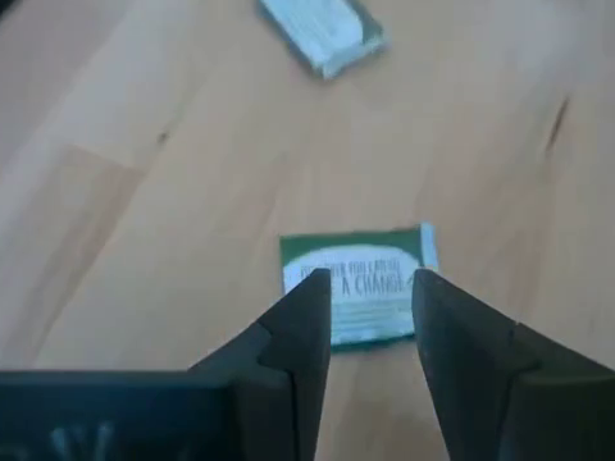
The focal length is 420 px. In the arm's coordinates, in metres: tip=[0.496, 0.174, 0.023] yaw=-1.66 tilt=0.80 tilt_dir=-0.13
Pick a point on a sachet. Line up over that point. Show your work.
Sachet: at (356, 288)
Spot straight below the gripper: (361, 321)
Gap right in the picture ≈ -0.001 m
Gap up in the picture ≈ 0.011 m
Picture right, in the arm's axes = (cos(yaw), sin(yaw)) = (cos(-1.66), sin(-1.66)) = (-0.089, -0.996)
Picture up, in the arm's axes = (-sin(yaw), cos(yaw)) = (0.996, -0.089)
Move = gap right × picture right + gap up × picture up = -0.001 × (-0.089, -0.996) + 0.011 × (0.996, -0.089) = (0.011, 0.000) m
Target = tip + move = (0.496, 0.174) + (0.011, 0.000) = (0.507, 0.174) m
Length of the move = √(0.011² + 0.000²) = 0.011 m
Lined up to begin with (within 0.02 m)? 0.011 < 0.02, so yes
